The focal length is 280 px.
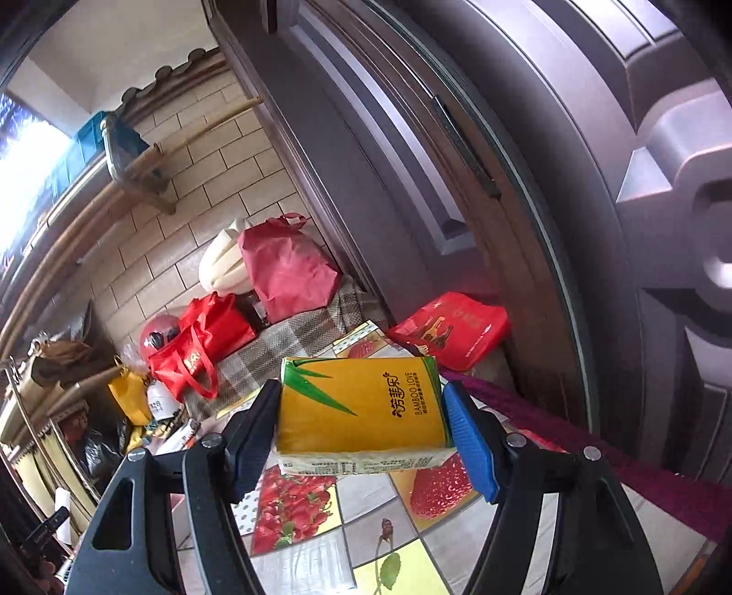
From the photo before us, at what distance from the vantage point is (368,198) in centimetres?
81.7

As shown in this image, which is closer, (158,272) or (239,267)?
(239,267)

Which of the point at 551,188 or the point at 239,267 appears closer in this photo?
the point at 551,188

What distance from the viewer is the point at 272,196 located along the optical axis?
1119 millimetres

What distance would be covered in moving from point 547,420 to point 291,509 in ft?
0.833

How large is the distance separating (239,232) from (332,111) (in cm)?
53.5

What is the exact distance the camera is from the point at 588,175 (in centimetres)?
23.7

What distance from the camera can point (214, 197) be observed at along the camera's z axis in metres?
1.069

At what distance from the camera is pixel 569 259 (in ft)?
0.872

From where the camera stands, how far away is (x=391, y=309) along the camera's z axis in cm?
84.9

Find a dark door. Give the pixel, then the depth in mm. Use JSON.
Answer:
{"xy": [502, 183], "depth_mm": 258}

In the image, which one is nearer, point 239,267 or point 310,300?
point 310,300

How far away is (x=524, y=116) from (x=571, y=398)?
377 millimetres

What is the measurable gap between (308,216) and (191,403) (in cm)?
86.2

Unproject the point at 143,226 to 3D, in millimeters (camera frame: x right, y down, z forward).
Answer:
(-1047, -397, 998)

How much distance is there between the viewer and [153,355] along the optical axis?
775mm

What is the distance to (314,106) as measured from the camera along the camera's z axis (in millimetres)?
767

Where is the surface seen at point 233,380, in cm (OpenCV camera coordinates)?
(-40.9, 22.0, 80.1)

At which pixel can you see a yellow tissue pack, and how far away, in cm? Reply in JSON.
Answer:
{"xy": [361, 410], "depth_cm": 10.1}
